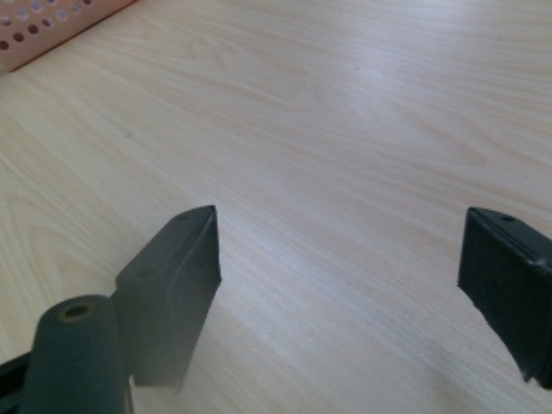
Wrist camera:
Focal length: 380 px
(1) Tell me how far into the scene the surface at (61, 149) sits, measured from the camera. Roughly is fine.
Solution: 11in
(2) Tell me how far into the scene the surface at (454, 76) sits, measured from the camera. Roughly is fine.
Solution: 9in
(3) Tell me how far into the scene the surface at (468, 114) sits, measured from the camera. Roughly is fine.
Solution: 8in
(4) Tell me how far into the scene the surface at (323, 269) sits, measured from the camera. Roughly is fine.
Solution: 7in
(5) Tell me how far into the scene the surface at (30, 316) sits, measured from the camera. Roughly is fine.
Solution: 7in
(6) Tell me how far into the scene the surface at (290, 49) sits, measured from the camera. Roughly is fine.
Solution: 11in
